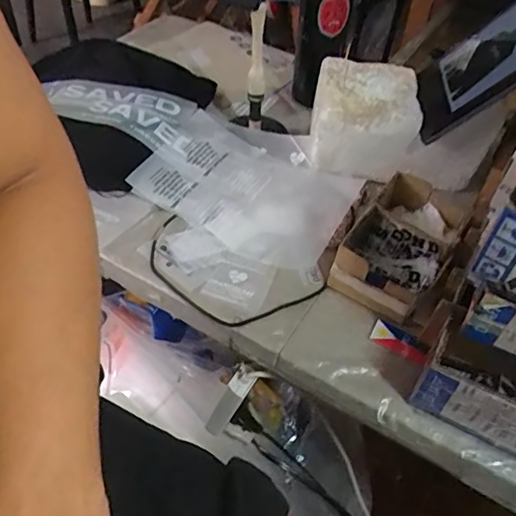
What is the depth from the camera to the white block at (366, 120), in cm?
76.4
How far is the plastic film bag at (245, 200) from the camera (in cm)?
71.7
